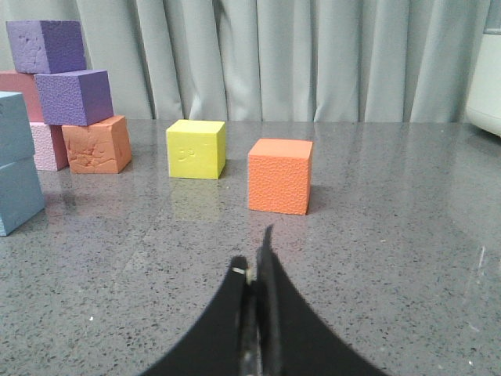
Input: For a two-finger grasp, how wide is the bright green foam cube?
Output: 7 cm
